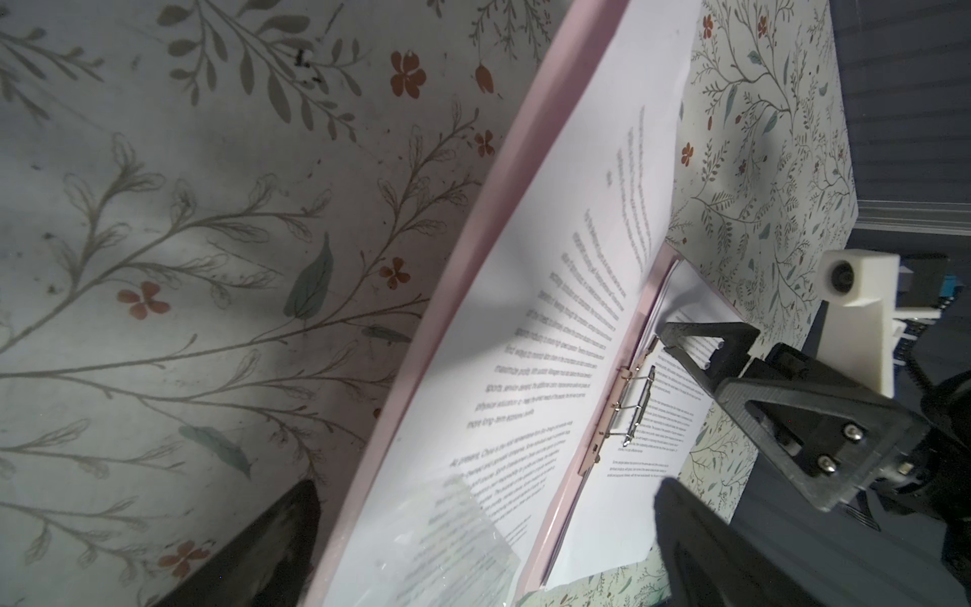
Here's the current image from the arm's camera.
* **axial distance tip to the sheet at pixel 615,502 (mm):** 163
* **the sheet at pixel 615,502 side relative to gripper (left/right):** right
